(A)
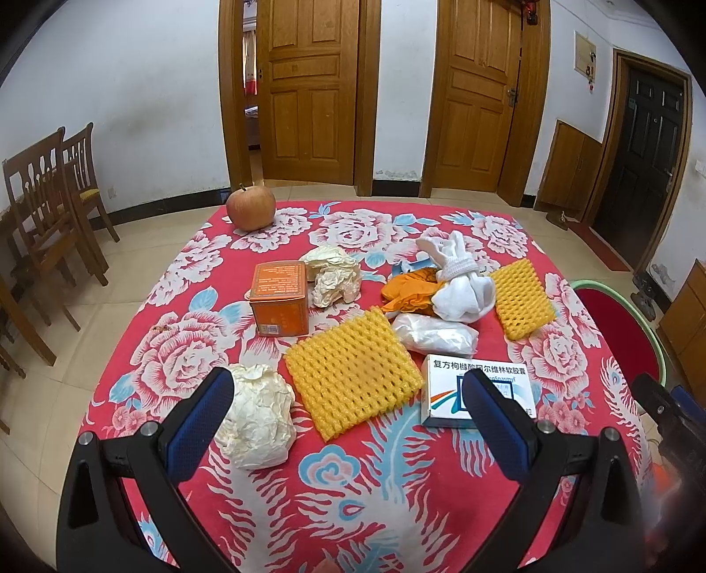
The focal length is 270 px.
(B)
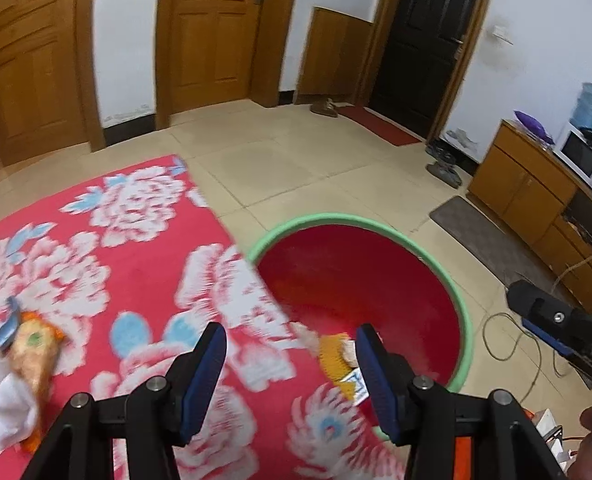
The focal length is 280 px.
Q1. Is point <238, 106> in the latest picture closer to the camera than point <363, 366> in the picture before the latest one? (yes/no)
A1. No

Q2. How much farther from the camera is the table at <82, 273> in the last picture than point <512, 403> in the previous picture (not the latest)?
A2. 12.4 cm

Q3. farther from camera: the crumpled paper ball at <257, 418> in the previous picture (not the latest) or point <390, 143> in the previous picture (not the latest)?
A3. Point <390, 143> in the previous picture (not the latest)

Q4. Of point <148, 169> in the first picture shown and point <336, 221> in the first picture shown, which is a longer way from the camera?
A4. Point <148, 169> in the first picture shown

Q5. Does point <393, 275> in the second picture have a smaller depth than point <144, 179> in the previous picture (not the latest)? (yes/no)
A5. Yes

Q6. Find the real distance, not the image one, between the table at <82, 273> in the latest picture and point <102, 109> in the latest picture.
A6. 158.0 cm

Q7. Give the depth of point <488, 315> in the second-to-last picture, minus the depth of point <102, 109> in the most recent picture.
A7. -96.0 cm

